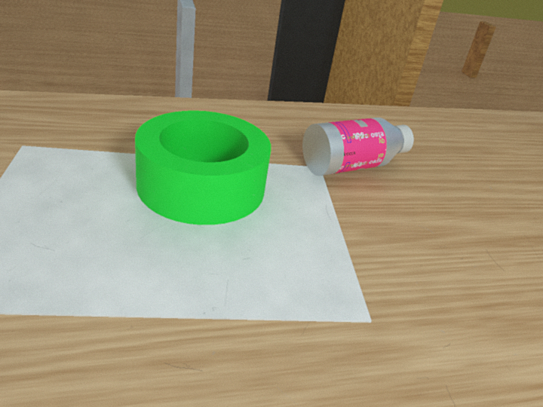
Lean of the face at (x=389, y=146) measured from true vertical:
19°
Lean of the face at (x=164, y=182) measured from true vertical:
0°
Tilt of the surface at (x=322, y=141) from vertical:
0°
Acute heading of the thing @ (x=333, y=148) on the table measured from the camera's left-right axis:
27°
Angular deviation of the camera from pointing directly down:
55°
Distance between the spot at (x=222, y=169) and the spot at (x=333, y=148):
12.4 centimetres
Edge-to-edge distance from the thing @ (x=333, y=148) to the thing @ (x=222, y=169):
5.8 centimetres
